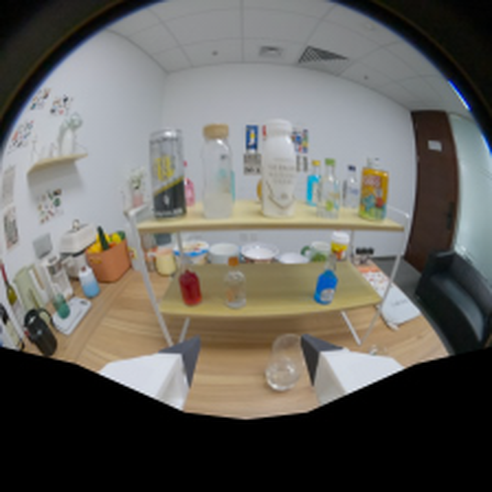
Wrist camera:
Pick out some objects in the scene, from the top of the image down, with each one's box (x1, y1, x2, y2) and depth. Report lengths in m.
white bottle: [261, 119, 297, 217]; 0.242 m
clear bottle with lid: [202, 123, 235, 220]; 0.271 m
black and silver can: [149, 130, 187, 217]; 0.233 m
small clear glass bottle: [316, 158, 340, 220]; 0.266 m
blue liquid bottle: [305, 160, 321, 206]; 0.362 m
white bottle: [343, 165, 360, 211]; 0.356 m
yellow drink can: [358, 167, 389, 222]; 0.262 m
orange basket: [86, 239, 132, 283]; 0.629 m
blue liquid bottle: [314, 255, 338, 305]; 0.329 m
small clear glass bottle: [224, 257, 246, 308]; 0.326 m
red liquid bottle: [180, 270, 202, 305]; 0.341 m
clear glass cup: [266, 334, 305, 391]; 0.264 m

